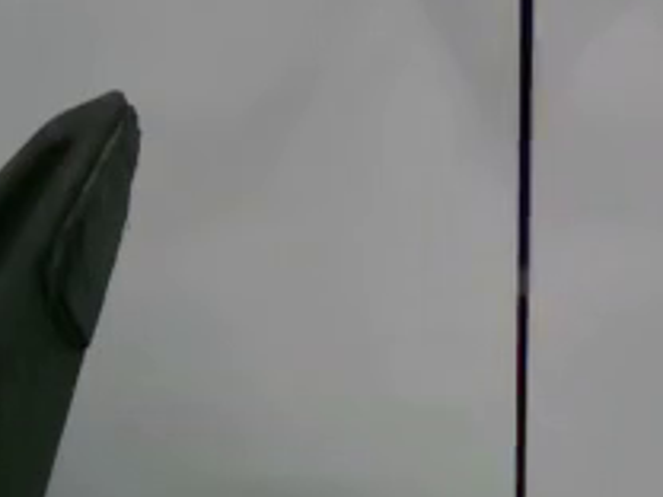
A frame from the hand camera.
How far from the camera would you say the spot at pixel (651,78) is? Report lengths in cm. It's about 34.3 cm away.
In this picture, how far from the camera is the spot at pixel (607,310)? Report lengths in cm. The depth is 41.8 cm.
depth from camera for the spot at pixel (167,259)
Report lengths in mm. Depth: 422 mm.
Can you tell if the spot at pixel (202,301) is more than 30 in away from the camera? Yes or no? No.
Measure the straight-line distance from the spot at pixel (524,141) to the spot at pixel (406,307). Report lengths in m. Roughly 0.092 m in a straight line.
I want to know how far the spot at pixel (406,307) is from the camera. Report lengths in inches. The camera is 16.8 in from the spot at pixel (406,307).
